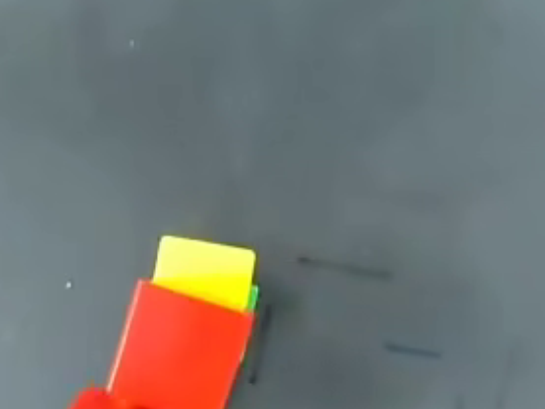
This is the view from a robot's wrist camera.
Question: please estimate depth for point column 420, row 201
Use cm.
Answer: 22.9 centimeters

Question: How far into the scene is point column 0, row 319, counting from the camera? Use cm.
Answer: 19.6 centimeters

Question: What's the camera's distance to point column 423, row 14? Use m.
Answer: 0.254 meters

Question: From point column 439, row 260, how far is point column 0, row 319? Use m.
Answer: 0.257 meters

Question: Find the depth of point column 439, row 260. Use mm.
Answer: 224 millimeters

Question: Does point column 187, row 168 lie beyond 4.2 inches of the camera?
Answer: yes

